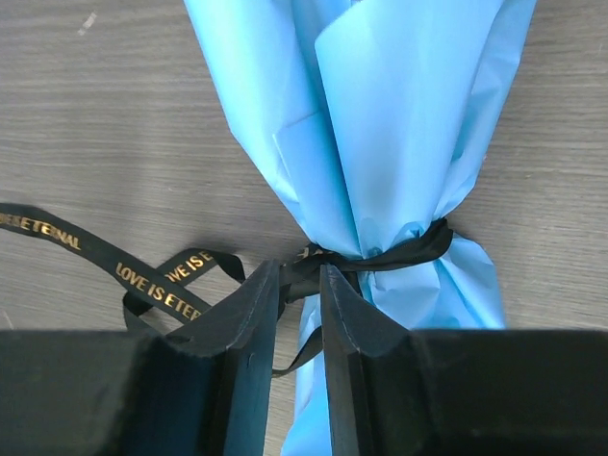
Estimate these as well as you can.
| point 503,255 camera range | 22.0 cm |
| more remote of point 321,149 and point 560,108 | point 560,108 |
| closer to viewer point 339,377 vs point 445,123 | point 339,377 |
| point 94,412 distance to camera | 3.0 cm |
| est. distance point 503,255 to point 240,255 | 17.3 cm |
| spatial distance point 560,108 to point 445,123 | 9.7 cm |
| depth of point 240,255 | 27.6 cm |
| point 339,377 distance from point 94,412 | 4.7 cm |
